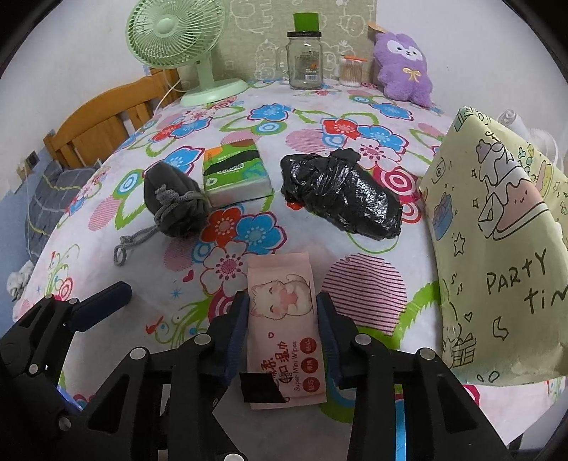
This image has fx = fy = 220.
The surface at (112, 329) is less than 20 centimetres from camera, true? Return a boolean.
True

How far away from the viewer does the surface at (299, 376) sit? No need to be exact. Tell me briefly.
10 centimetres or so.

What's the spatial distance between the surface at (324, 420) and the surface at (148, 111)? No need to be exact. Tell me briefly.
Looks like 84 centimetres.

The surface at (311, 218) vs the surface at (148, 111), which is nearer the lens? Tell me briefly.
Going with the surface at (311, 218).

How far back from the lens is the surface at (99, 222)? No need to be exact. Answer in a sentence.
It's roughly 19 centimetres from the lens.

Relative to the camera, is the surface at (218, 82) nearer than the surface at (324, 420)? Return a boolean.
False

